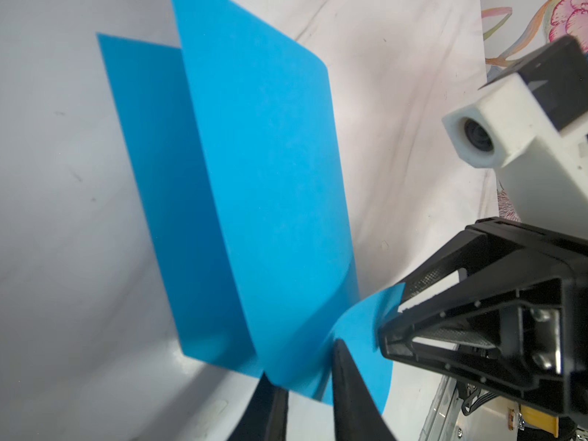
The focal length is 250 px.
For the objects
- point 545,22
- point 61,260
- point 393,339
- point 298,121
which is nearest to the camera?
point 61,260

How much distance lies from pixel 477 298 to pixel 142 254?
13.2 cm

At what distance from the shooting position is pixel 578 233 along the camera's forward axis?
11.2 centimetres

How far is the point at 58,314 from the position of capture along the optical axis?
0.068m

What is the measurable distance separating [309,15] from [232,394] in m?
0.167

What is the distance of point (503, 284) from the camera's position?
3.95 inches

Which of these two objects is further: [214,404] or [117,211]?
[214,404]

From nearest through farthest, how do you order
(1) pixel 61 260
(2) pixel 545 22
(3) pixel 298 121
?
(1) pixel 61 260 → (3) pixel 298 121 → (2) pixel 545 22

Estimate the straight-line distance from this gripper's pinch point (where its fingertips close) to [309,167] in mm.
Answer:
69

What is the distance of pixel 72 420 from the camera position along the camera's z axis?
7.1cm

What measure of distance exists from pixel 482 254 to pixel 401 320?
0.211ft

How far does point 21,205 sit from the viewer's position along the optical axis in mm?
63

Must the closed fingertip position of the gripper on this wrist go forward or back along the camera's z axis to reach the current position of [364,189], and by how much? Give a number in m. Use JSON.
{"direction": "forward", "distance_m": 0.062}

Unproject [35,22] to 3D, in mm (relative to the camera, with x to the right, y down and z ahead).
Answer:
(-62, -45, 63)

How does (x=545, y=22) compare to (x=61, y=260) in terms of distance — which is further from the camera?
(x=545, y=22)

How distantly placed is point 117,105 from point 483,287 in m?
0.151

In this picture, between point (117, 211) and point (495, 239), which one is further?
point (495, 239)

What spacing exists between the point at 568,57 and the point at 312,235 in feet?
0.392

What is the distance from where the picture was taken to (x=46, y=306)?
67mm

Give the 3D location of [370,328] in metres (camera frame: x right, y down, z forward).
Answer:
(0.039, 0.051, 0.122)

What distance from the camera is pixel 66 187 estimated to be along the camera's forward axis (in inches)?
2.65

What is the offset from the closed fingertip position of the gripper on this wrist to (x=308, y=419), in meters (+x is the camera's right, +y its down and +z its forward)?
(0.002, 0.047, 0.034)

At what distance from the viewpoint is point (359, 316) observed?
0.113m

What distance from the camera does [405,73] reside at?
200mm

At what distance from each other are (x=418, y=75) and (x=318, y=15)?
140mm

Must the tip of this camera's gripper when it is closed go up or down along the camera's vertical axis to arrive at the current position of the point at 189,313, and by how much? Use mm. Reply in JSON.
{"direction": "up", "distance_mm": 19}

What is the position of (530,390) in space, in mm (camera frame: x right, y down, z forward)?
(106, 71, 104)
